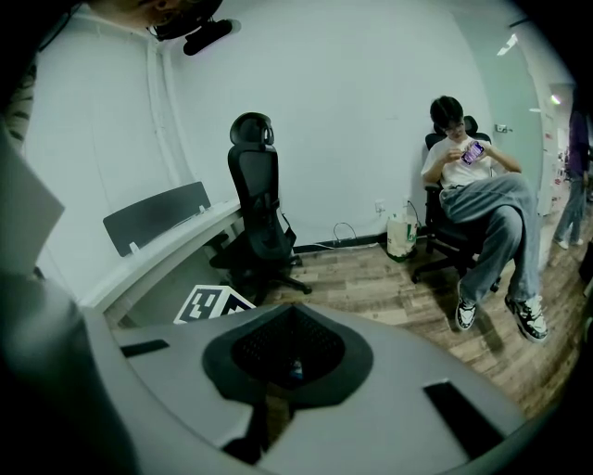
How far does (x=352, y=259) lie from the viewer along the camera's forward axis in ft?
3.862

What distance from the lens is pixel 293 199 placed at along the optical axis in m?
1.214

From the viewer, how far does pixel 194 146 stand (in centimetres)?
103.2

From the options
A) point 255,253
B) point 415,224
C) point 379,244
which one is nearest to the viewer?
point 255,253

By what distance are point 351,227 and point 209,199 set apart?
1.428 metres

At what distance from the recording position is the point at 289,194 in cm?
119.4

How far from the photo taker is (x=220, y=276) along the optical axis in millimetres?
1263

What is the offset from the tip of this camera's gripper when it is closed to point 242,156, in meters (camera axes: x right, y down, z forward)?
(-0.206, -0.387, 0.416)

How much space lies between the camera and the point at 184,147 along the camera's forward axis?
0.921 m

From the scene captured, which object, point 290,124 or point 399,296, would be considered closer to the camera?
point 399,296

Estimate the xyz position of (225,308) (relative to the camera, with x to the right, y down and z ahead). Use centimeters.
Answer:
(-8.1, 8.8, 14.8)

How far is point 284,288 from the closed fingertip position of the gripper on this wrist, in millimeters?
1078

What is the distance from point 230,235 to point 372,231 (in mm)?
1416

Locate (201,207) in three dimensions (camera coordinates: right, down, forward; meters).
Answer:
(-0.755, -0.236, 1.024)

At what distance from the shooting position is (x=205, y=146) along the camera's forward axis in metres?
1.041

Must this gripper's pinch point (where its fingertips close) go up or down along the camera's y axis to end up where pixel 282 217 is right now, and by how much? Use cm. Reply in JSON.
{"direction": "up", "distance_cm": 16.9}

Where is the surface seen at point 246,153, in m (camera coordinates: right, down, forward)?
(-0.203, -0.362, 0.547)

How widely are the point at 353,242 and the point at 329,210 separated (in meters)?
0.411

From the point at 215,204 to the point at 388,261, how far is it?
1.583 m

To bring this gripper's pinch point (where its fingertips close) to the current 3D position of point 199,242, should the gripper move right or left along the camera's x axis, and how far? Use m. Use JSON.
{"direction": "left", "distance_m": 0.332}

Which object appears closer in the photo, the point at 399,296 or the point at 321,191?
the point at 399,296

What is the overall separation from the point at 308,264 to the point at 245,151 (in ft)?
3.466

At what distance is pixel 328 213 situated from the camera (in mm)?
1221

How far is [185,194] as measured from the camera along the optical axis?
89.1cm

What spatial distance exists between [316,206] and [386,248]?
0.761 meters

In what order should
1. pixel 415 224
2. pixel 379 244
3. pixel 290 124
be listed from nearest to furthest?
1. pixel 415 224
2. pixel 290 124
3. pixel 379 244

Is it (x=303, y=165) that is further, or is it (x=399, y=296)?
(x=303, y=165)
